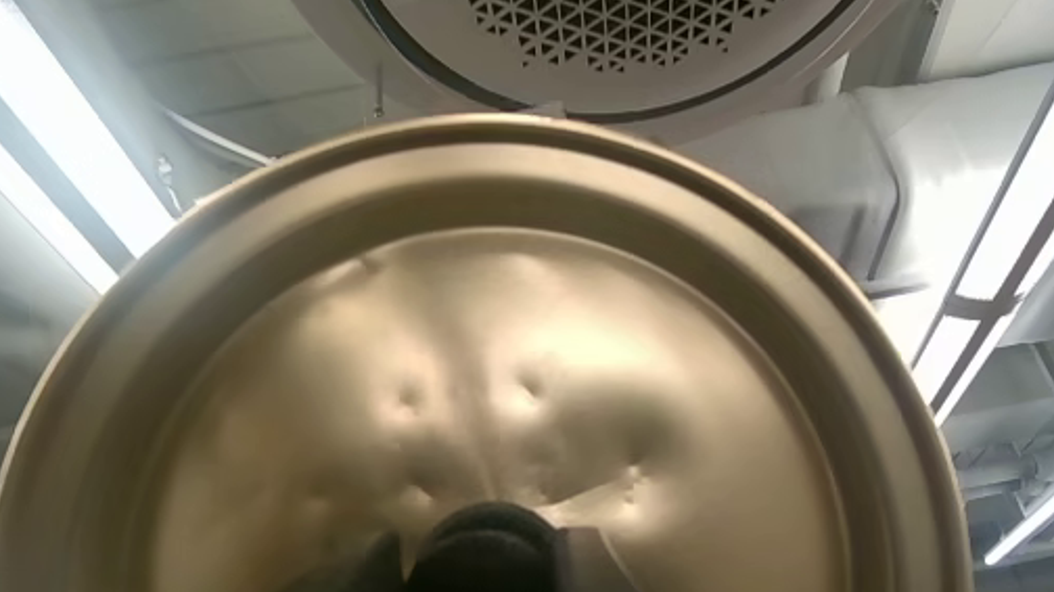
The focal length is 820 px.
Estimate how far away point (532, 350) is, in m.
0.150
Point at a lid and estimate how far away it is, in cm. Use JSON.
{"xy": [421, 321], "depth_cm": 14.9}
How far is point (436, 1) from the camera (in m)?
0.954
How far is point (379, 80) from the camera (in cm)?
104.4
